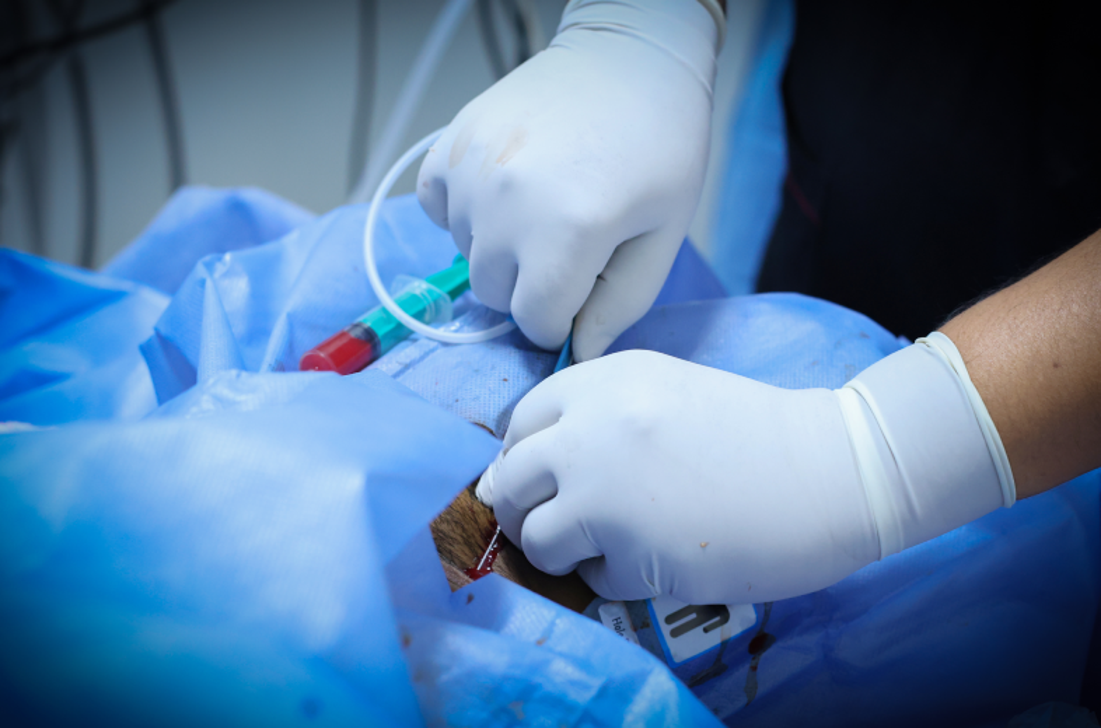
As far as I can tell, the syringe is 37 centimetres from the camera.
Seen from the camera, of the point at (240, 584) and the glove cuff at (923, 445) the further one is the glove cuff at (923, 445).
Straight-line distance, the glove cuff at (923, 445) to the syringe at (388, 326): 24 centimetres.
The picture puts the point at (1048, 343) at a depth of 25 centimetres.
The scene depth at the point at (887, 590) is 31 centimetres.
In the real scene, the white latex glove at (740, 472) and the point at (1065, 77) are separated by 27 centimetres, point to point.
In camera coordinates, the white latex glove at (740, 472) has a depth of 27 centimetres.
